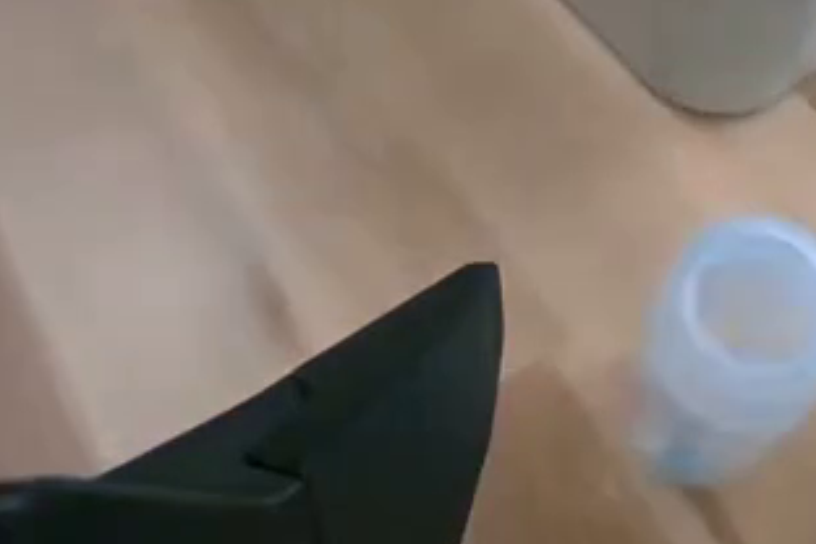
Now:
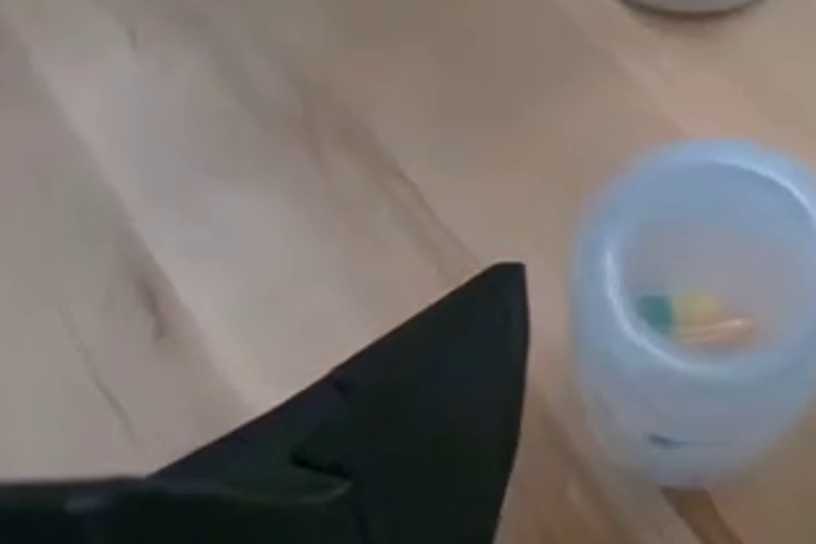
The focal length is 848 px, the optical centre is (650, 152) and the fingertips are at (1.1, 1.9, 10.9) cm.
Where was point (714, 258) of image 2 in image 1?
[748, 301]
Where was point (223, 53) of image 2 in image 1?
[331, 109]
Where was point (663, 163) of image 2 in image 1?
[723, 229]
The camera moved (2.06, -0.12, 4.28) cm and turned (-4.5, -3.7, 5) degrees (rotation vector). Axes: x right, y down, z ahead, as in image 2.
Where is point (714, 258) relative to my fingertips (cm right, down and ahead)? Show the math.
Match in image 1: (748, 301)
Lens distortion: small
Corrected for the turn = (748, 301) rotated by (4.5, 3.7, -5) degrees = (812, 223)
Disparity in x = 812 − 714 = 98 px
Pixels from centre = 812 − 650 = 162 px
Depth = (focal length × move right − pixels from centre × move ahead) / disparity = (848 × 2.06 − 162 × 4.28) / 98 = (1746.88 − 693.36) / 98 = 1053.52 / 98 = 10.8 cm
Right of the camera = (x − centre x) × depth / focal length = (714 − 650) × 10.8 / 848 = 0.8 cm
Down from the camera = (y − centre y) × depth / focal length = (258 − 152) × 10.8 / 848 = 1.4 cm
From the fingertips = (right, down, depth) − fingertips = (0.8, 1.4, 10.8) − (1.1, 1.9, 10.9) = (-0.3, -0.5, -0.1) cm
Is that point where the fingertips would close? yes
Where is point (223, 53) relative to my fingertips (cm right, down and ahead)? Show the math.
Match in image 1: (331, 109)
Lens distortion: small
Corrected for the turn = (331, 109) rotated by (4.5, 3.7, -5) degrees = (385, 69)
Disparity in x = 385 − 223 = 162 px
Pixels from centre = 385 − 650 = -265 px
Depth = (focal length × move right − pixels from centre × move ahead) / disparity = (848 × 2.06 − (-265) × 4.28) / 162 = (1746.88 − (-1134.2)) / 162 = 2881.08 / 162 = 17.8 cm
Right of the camera = (x − centre x) × depth / focal length = (223 − 650) × 17.8 / 848 = -9.0 cm
Down from the camera = (y − centre y) × depth / focal length = (53 − 152) × 17.8 / 848 = -2.1 cm
From the fingertips = (right, down, depth) − fingertips = (-9.0, -2.1, 17.8) − (1.1, 1.9, 10.9) = (-10.1, -4.0, 6.9) cm
Is that point where the fingertips would close? no
